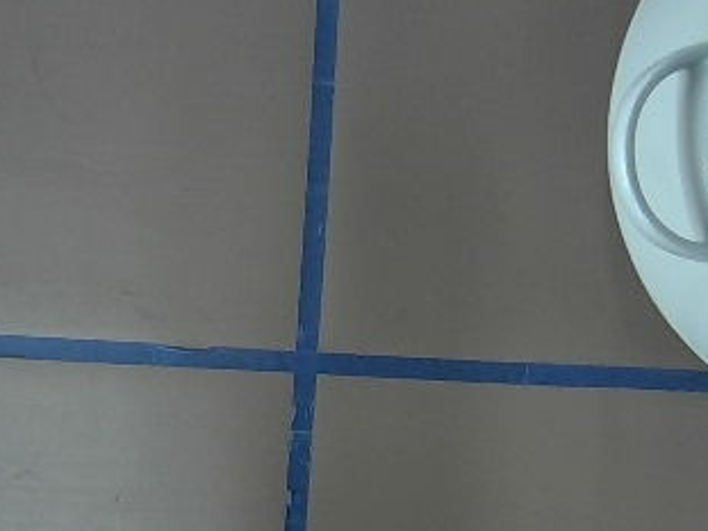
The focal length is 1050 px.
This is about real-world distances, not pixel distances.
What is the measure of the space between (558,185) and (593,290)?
0.049 metres

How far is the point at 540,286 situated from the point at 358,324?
0.082 m

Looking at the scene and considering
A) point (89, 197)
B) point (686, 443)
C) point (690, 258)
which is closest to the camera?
point (690, 258)

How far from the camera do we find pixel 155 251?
1.474ft

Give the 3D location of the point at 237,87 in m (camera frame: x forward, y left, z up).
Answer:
(0.453, 0.050, 0.076)

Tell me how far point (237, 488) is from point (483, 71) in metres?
0.211

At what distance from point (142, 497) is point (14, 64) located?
0.193 m

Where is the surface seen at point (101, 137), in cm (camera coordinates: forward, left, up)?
(44.6, 10.8, 5.4)

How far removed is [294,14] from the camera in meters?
0.456

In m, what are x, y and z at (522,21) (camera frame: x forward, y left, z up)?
(0.468, -0.073, 0.105)

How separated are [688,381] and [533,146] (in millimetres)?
126

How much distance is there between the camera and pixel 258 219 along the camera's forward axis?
1.491ft

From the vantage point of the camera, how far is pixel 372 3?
0.460 m

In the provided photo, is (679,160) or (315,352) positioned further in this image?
(315,352)

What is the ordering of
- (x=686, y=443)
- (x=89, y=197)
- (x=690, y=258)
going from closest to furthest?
1. (x=690, y=258)
2. (x=89, y=197)
3. (x=686, y=443)

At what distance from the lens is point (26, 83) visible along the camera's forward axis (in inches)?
17.41

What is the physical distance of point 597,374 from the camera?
1.550ft

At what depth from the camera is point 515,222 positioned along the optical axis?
0.468m

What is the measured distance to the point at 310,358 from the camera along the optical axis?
1.501 feet

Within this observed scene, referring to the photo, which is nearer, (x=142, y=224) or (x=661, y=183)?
(x=661, y=183)

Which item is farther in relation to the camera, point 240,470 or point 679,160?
point 240,470

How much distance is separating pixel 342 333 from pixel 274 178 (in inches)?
2.89

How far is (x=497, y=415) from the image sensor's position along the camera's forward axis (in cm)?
46.8
